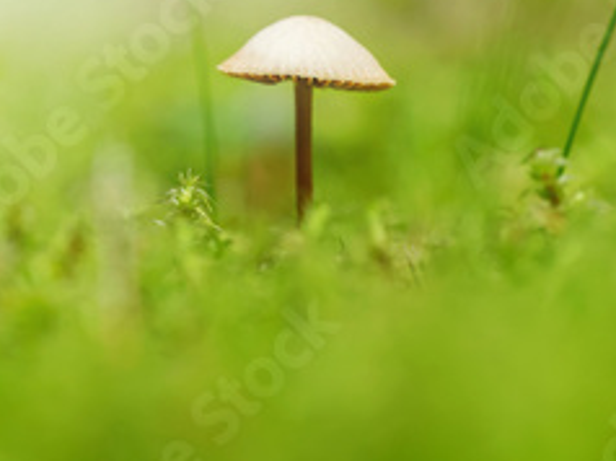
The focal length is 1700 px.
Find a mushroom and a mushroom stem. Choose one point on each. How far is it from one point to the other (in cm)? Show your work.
Mushroom: pixel (306, 71), depth ≈ 24.3 cm
Mushroom stem: pixel (304, 143), depth ≈ 24.1 cm
Gap in the image plane ≈ 1.0 cm
Depth gap = 24.3 - 24.1 = 0.2 cm
Straight-line distance = sqrt(gap in the image plane^2 + depth gap^2) = sqrt(1.0^2 + 0.2^2) = 1.0 cm
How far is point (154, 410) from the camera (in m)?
0.134
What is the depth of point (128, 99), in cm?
30.0
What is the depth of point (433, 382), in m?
0.133
